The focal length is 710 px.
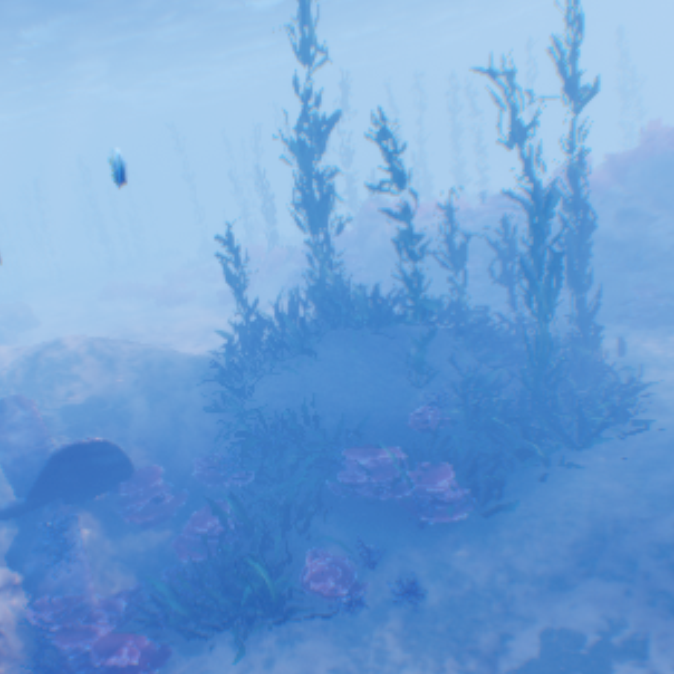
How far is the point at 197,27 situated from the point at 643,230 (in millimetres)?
28049

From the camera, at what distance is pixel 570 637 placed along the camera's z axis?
30.6 ft

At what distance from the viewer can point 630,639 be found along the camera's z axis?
8.95 meters

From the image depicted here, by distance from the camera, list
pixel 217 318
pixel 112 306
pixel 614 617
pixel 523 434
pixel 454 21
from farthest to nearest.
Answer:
pixel 454 21
pixel 112 306
pixel 217 318
pixel 523 434
pixel 614 617

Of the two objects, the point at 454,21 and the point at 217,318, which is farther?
the point at 454,21

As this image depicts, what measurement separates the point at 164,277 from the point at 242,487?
30316 millimetres

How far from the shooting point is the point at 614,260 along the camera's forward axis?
21.3 meters

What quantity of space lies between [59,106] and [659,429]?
196ft

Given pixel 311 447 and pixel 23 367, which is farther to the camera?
pixel 23 367

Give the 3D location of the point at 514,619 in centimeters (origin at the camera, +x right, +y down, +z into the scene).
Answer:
(246, 402, 997)

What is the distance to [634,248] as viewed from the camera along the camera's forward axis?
68.8 feet

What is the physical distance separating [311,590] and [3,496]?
19.7ft

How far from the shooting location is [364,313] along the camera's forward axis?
1460 cm

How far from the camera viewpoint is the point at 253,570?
11.2 m

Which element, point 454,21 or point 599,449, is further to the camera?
point 454,21

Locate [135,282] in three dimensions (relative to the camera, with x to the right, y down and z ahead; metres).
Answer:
(-11.82, -2.98, 40.86)

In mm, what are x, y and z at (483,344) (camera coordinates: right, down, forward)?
(2983, 260, 15381)

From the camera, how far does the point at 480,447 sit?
1304 centimetres

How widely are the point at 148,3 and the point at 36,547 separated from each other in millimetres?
26532

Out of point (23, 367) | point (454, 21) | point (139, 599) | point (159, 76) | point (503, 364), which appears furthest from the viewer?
point (454, 21)

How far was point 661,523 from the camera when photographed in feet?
34.4

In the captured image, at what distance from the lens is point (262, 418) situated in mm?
13860

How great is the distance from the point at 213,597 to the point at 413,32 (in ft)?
200
